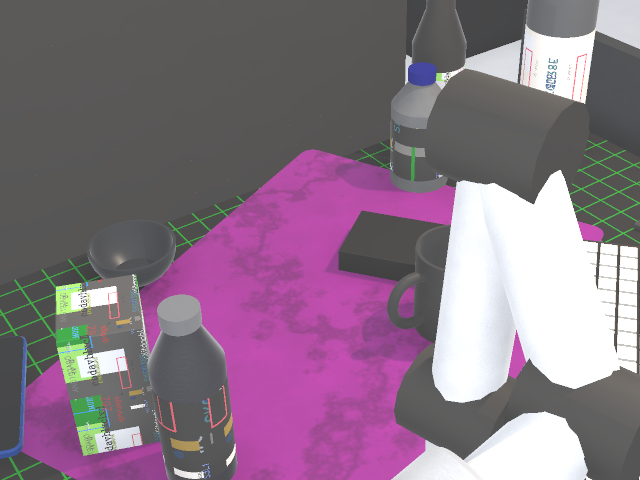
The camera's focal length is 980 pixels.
Based on this photo, what's the distance between the bottle near [191, 395] and the box near [106, 363]? Answer: 8.5 cm
Say which is more distant from the camera: point [554, 422] or the bowl near [133, 250]. Answer: The bowl near [133, 250]
Let me check the distance from point [399, 75] to the bowl near [133, 250]. Answer: 63.5 cm
how far is it point [499, 399] to point [554, 422] Answer: 7.9 cm
Which has the lower depth value, point [399, 75] or the box near [106, 363]? Answer: The box near [106, 363]
What's the depth to the bottle near [191, 395]? Answer: 68.9 cm
Estimate depth: point [345, 275]. Answer: 96.8 cm
